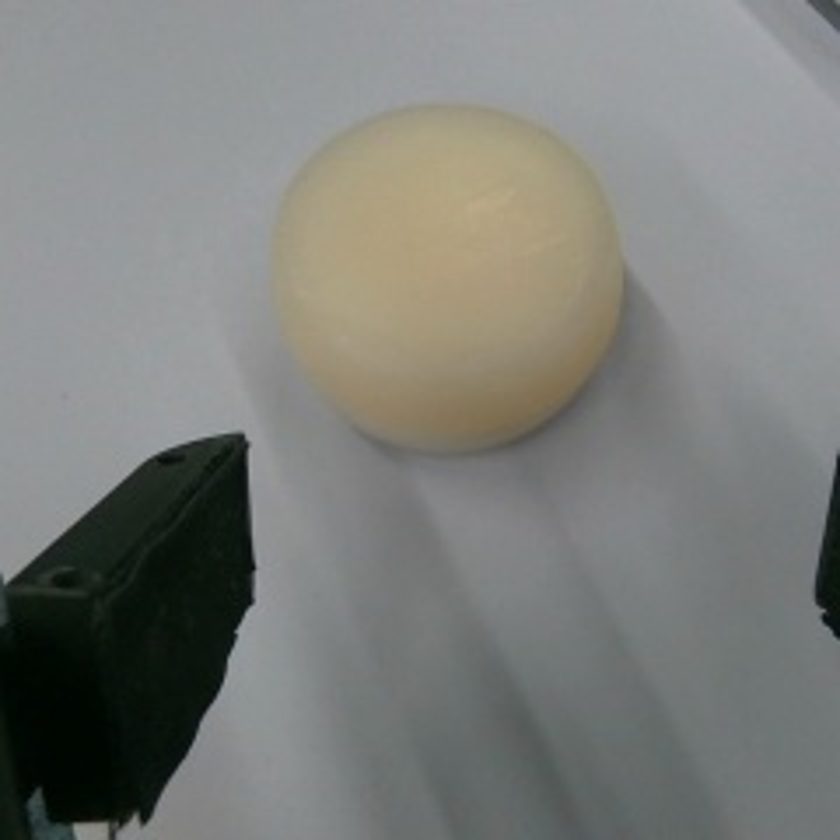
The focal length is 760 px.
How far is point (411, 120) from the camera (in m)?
0.144
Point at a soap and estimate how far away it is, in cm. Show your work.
Location: (442, 236)
Endpoints: (271, 278), (621, 278)
Apparent size = 621 - 271 = 350 px
Physical size: about 6.2 cm
Depth = focal length * physical size / apparent size = 760 * 6.2 / 350 = 13.5 cm
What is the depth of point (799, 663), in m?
0.138
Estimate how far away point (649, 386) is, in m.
0.160
